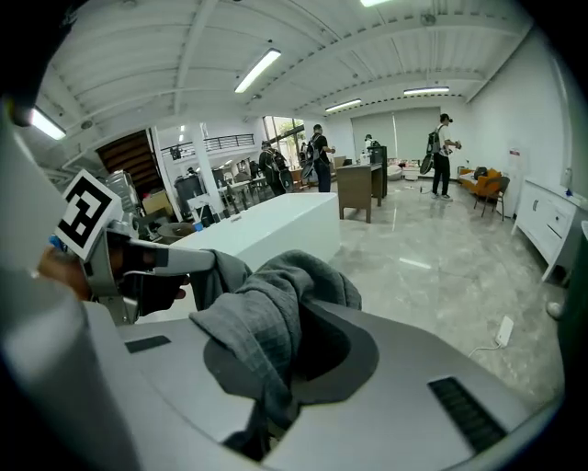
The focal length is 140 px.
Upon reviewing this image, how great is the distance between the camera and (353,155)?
15.975 feet

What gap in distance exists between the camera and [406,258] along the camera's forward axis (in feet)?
3.42

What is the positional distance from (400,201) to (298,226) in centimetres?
245.6

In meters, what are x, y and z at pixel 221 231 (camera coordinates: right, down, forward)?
(-0.581, 0.015, 1.002)

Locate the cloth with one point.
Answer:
[265, 318]

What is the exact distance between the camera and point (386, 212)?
1.93m

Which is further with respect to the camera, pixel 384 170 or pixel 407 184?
pixel 407 184

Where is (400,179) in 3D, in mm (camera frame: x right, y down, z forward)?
(3505, -1683, 3964)

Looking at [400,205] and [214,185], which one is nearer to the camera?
[400,205]

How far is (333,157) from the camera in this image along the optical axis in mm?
5452

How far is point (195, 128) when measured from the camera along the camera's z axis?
92.23 inches

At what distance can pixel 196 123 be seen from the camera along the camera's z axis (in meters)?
2.32

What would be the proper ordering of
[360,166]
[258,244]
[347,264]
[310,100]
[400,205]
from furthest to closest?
[310,100], [400,205], [360,166], [347,264], [258,244]

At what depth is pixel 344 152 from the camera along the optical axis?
16.295 feet

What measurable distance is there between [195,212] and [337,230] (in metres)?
2.64

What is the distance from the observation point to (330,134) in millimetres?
4981

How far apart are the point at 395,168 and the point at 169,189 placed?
6547 mm

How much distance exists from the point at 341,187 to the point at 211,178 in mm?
2885
